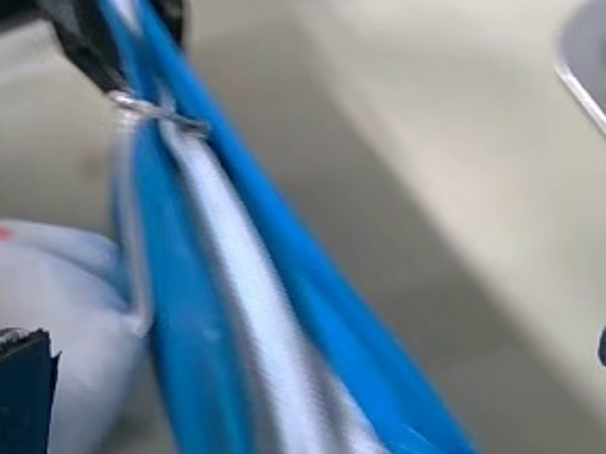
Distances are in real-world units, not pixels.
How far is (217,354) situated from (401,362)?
0.111 feet

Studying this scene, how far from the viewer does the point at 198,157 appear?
6.23 inches

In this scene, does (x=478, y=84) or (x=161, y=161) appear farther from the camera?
(x=478, y=84)

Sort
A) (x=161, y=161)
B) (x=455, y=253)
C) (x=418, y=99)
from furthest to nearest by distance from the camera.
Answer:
1. (x=418, y=99)
2. (x=455, y=253)
3. (x=161, y=161)

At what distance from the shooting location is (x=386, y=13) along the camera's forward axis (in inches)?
13.00

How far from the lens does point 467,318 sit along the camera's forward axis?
0.213 m

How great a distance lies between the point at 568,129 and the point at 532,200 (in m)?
0.035

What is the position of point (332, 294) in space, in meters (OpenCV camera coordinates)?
(0.004, 0.010, 0.127)

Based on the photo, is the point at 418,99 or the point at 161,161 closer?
the point at 161,161

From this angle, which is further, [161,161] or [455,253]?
[455,253]

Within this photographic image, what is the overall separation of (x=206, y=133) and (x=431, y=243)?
9.1cm

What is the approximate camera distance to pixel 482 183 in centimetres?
25.1

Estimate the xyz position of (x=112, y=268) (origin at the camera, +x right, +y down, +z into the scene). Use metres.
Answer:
(-0.046, 0.010, 0.199)

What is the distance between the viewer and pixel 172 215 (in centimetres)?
16.2

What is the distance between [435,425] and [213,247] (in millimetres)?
54

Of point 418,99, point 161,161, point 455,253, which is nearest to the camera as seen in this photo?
point 161,161

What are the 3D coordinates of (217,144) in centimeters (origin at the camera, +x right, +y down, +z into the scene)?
(-1.7, -1.6, 16.2)

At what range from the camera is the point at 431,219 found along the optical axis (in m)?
0.240

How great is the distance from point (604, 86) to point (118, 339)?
17.9 centimetres

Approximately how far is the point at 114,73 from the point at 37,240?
4.6cm

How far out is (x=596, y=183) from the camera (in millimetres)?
246

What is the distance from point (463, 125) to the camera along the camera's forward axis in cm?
27.3

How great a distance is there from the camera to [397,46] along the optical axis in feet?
1.023
